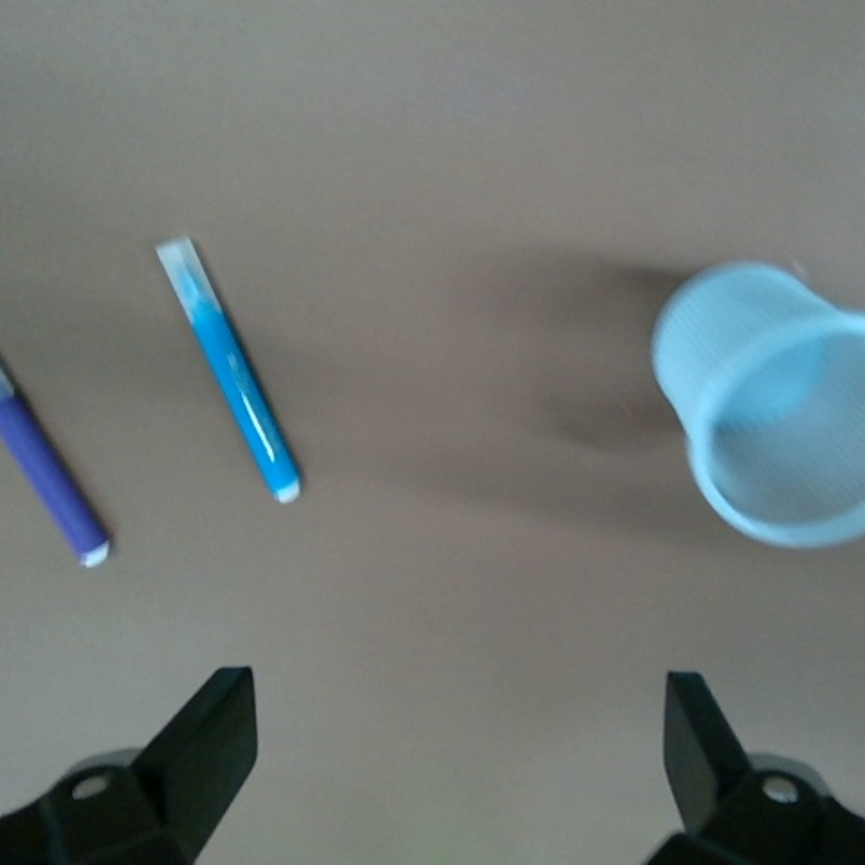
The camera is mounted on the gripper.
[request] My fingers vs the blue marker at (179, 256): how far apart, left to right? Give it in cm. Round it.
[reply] With respect to the gripper tips, the lateral displacement of the blue marker at (179, 256) is 14cm to the left.
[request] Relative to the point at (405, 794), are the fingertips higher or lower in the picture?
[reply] In the picture, the fingertips appear higher than the point at (405, 794).
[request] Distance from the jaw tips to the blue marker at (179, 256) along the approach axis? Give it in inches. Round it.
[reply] For the fingertips to be even with the blue marker at (179, 256), the arm must advance 6in.
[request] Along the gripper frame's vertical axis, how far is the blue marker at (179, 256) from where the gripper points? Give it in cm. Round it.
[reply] For the arm to point straight at the blue marker at (179, 256), its up/down shift in gripper coordinates is 12cm up.
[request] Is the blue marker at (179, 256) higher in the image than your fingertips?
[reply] Yes.
